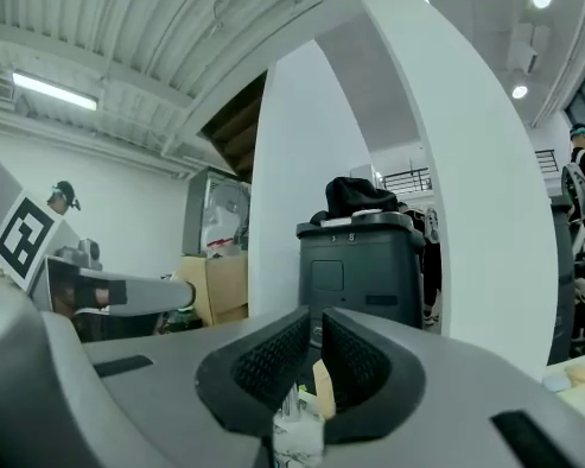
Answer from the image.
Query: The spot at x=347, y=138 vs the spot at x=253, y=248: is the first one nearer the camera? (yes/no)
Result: No.
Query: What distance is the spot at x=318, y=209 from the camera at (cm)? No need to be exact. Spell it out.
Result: One hundred thirty-two centimetres.
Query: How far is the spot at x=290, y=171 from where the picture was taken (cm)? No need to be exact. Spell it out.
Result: One hundred ten centimetres.
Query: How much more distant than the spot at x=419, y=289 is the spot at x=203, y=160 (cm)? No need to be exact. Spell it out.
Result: Two hundred one centimetres.
